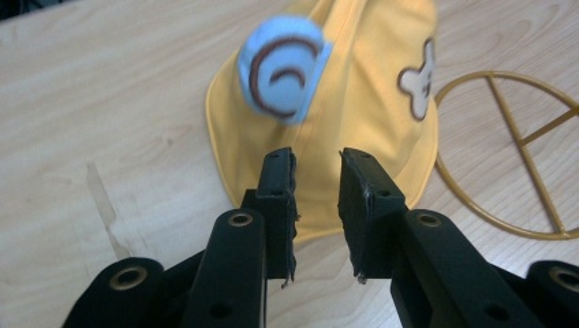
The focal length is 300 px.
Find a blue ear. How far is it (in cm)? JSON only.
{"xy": [284, 55], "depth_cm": 11.9}
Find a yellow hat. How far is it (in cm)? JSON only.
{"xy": [320, 89], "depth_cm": 13.6}
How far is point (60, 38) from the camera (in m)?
0.284
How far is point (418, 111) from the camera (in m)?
0.176
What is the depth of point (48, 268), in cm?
20.2
